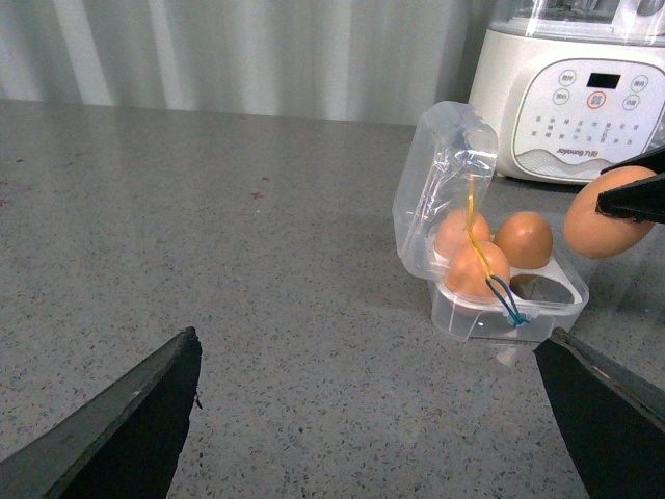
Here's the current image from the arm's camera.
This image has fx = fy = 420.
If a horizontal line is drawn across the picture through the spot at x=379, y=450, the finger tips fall above it.
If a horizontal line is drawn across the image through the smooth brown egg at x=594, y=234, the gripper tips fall below it.
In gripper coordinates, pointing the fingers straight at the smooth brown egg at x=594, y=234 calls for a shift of 15 cm to the right and 4 cm down.
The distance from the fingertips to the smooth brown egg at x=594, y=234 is 21 cm.
